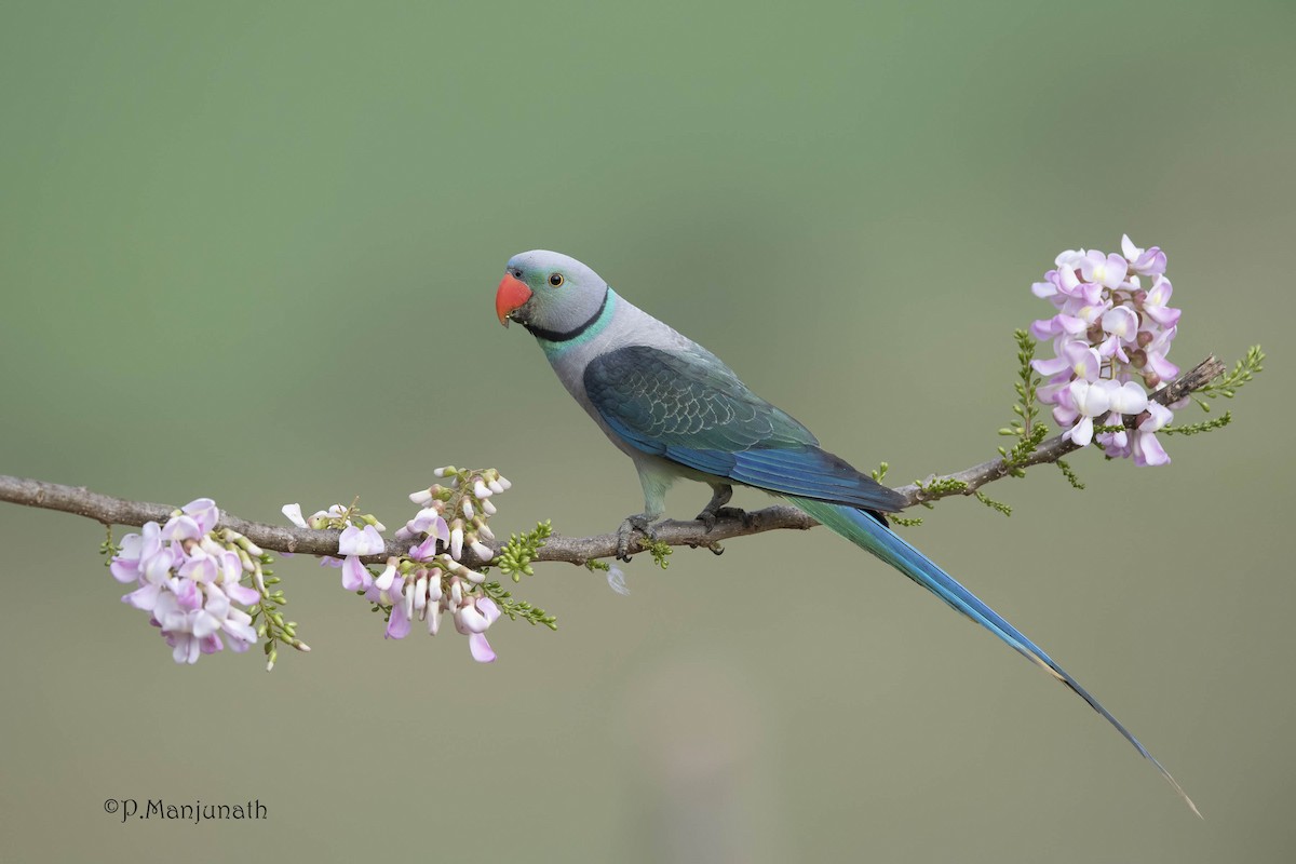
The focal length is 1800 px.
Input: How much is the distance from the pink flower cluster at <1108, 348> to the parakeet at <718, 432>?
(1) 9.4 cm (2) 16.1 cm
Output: 2
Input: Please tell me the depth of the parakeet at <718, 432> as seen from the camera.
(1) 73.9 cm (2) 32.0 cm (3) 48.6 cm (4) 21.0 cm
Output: 1
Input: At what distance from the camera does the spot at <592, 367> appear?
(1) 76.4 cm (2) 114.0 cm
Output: 1
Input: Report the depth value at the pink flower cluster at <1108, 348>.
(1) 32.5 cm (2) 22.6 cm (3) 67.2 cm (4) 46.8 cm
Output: 3
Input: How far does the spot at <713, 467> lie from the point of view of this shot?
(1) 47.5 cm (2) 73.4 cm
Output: 2
